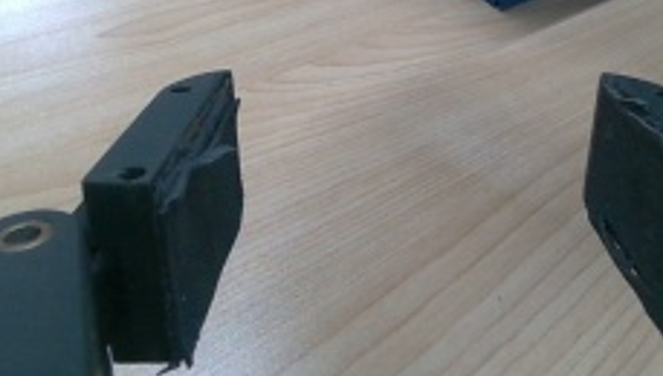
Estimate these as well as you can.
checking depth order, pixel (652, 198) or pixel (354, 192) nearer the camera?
pixel (652, 198)
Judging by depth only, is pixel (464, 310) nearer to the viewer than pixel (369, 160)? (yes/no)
Yes.
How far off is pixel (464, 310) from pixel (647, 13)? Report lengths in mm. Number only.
259
